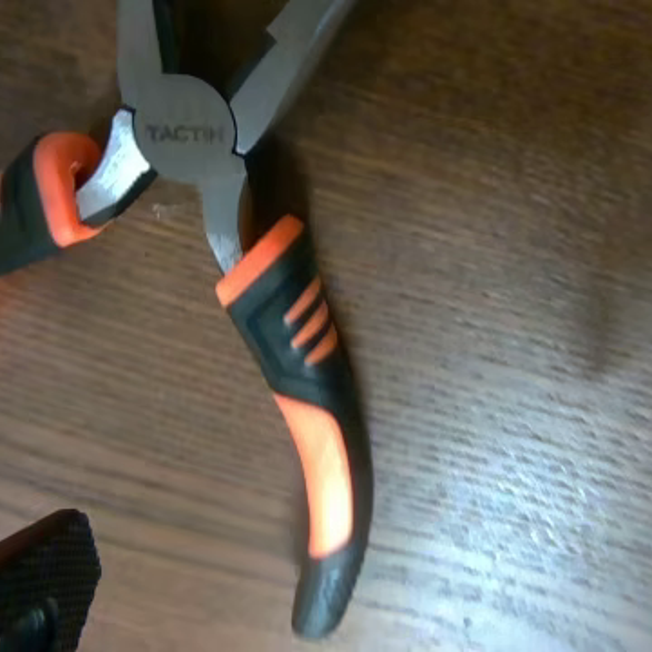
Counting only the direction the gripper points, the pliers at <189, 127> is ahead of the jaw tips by 2.3 centimeters.
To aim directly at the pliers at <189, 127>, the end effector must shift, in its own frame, up.
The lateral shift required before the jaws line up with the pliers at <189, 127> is 2.8 centimeters left.
